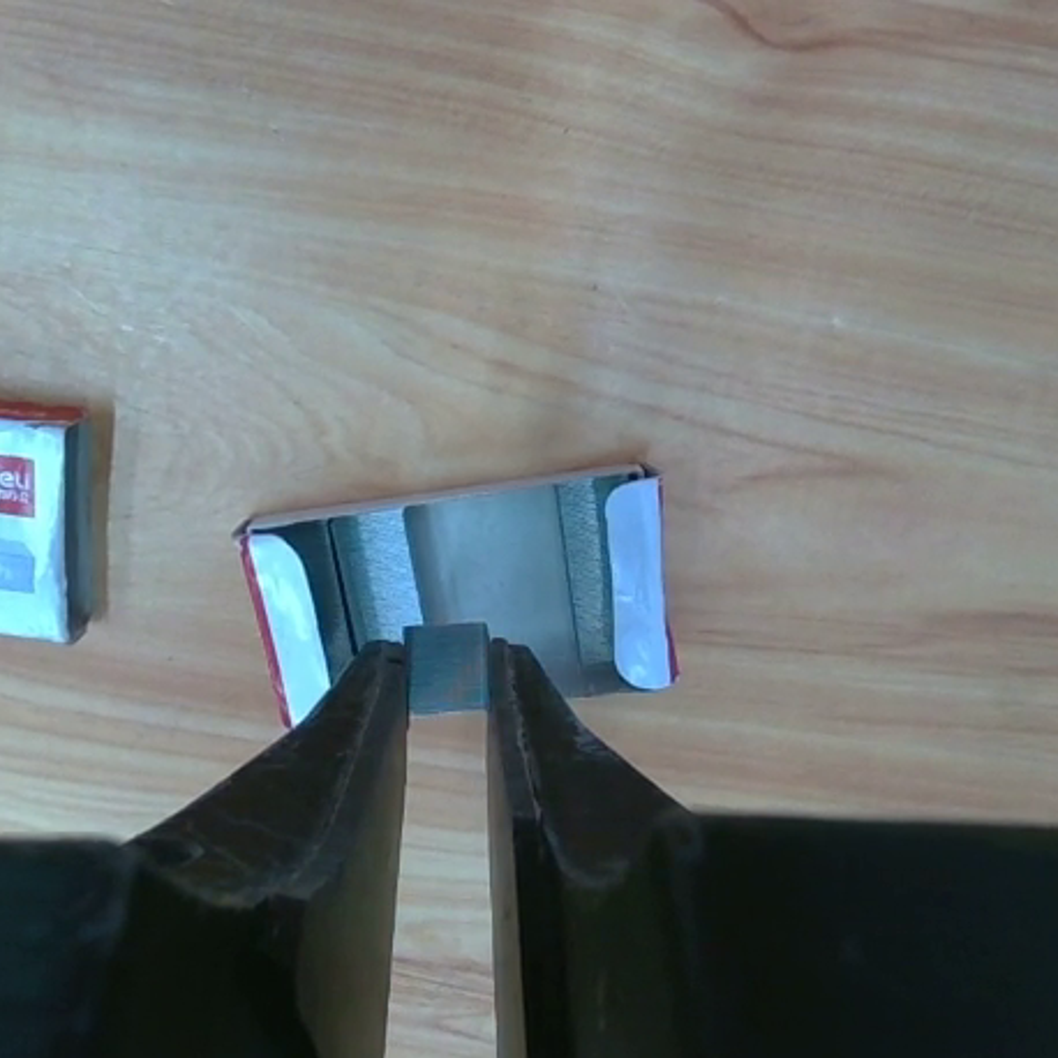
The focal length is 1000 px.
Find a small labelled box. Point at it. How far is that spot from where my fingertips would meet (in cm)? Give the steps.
Where the fingertips would meet: at (403, 669), depth: about 14.9 cm
Small labelled box: at (523, 555), depth: about 16.8 cm
Forward = object depth - fingertip depth = 16.8 - 14.9 = 1.9 cm
Right of the fingertips: about 1.9 cm
Down from the fingertips: about -1.7 cm
Total distance = sqrt(forward^2 + right^2 + down^2) = sqrt(1.9^2 + 1.9^2 + (-1.7)^2) = 3.2 cm
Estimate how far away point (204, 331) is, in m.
0.163
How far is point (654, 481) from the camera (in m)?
0.157
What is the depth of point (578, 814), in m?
0.082
